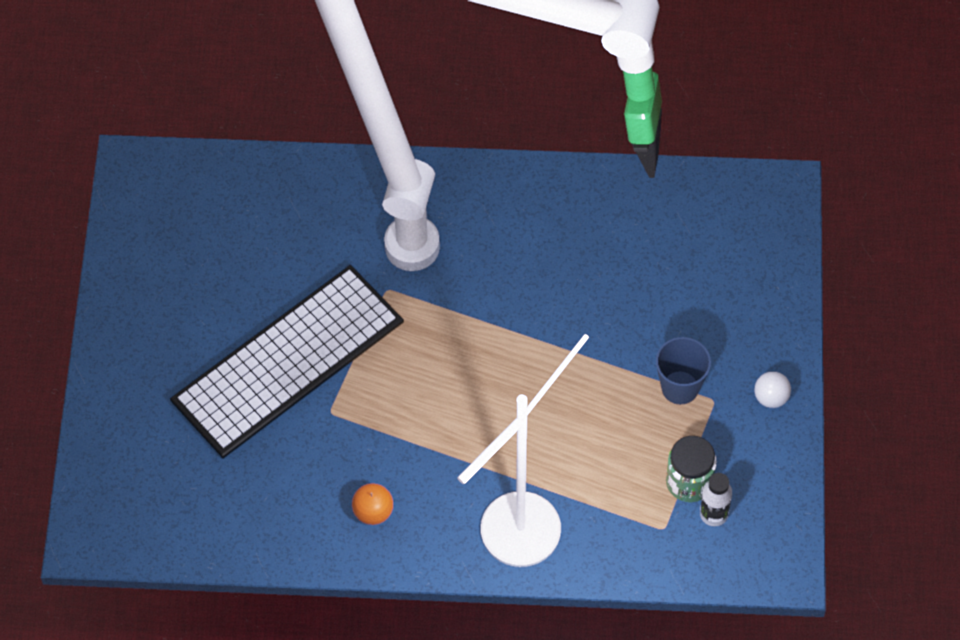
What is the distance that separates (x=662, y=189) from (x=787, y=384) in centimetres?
41.4

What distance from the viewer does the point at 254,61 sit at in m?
5.34

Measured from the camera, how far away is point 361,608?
4.80 m

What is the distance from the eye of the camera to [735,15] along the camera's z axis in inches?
211.61

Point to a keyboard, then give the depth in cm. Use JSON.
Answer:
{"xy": [286, 361], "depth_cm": 430.9}

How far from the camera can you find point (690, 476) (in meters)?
4.13

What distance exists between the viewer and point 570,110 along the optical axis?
527.7 centimetres

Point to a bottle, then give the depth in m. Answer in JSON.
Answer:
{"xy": [716, 500], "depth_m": 4.118}

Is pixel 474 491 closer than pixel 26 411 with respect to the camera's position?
Yes

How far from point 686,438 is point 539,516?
0.817 feet

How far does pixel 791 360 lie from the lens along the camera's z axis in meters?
4.32

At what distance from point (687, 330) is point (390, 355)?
1.514 ft

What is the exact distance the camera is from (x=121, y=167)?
4497mm

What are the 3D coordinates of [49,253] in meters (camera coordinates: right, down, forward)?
(-0.789, -0.122, 5.141)

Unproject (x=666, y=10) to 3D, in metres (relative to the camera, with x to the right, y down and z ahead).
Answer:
(0.358, -0.594, 5.382)

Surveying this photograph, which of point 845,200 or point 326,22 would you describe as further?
point 845,200

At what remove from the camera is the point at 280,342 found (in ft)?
14.19

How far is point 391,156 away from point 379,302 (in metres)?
0.31

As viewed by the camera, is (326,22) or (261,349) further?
(261,349)
